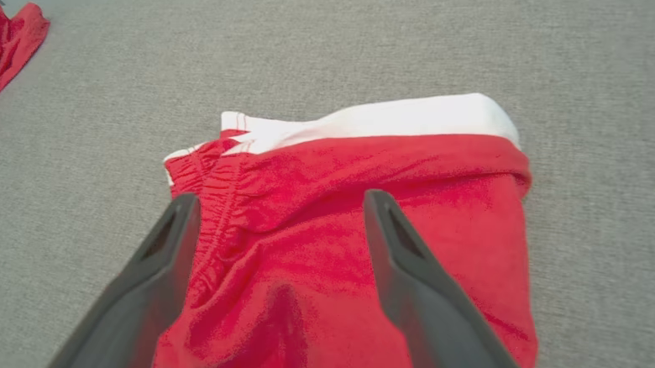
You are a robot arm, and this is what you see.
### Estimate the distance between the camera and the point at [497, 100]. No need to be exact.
Roughly 23 cm from the viewpoint.

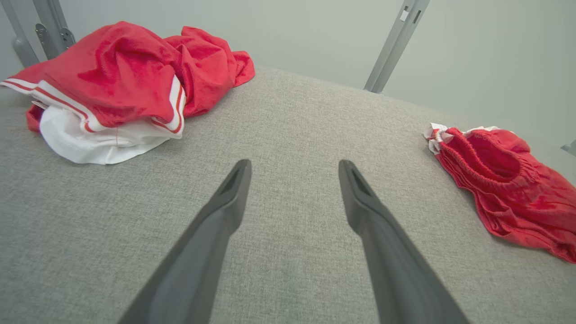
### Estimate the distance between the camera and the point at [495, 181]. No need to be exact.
Roughly 21 cm from the viewpoint.

